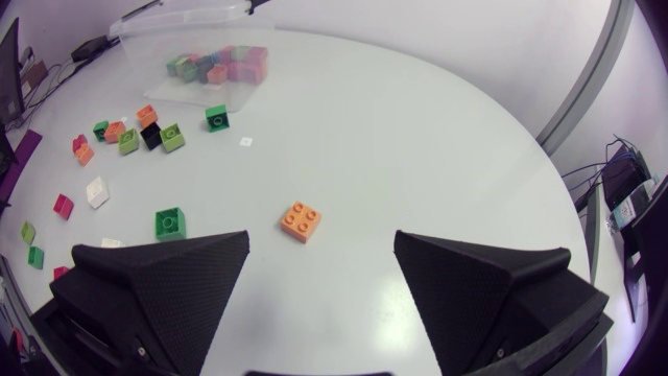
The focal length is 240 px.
Report the depth value at the point at <224, 367>.
A. 155 millimeters
B. 451 millimeters
C. 264 millimeters
D. 770 millimeters
A
Report the depth value at the point at <429, 142>.
A. 174 millimeters
B. 40 millimeters
C. 83 millimeters
D. 365 millimeters
D
Report the depth value at the point at <138, 217>.
A. 228 millimeters
B. 427 millimeters
A
Report the depth value at the point at <364, 225>.
A. 77 millimeters
B. 143 millimeters
C. 266 millimeters
C
Report the depth value at the point at <330, 359>.
A. 256 millimeters
B. 175 millimeters
B
Report the depth value at the point at <491, 311>.
A. 123 millimeters
B. 40 millimeters
C. 71 millimeters
D. 23 millimeters
B
